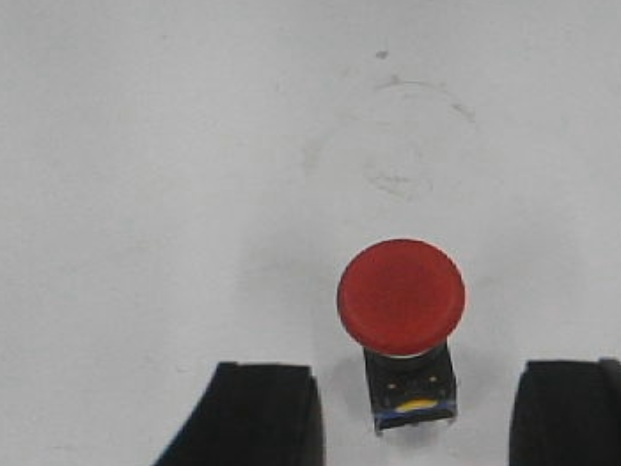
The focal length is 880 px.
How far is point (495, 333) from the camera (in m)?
0.341
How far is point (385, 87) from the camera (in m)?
0.409
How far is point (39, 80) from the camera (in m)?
0.411
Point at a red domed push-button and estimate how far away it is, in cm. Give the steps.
Pixel: (401, 295)
Edge pixels: (357, 341), (458, 321)
Size in the image = sqrt((458 - 357)^2 + (341 - 321)^2) = 103 px
True size ≈ 3.0 cm
Distance = focal length * true size / size in the image = 880 * 3.0 / 103 = 25.6 cm
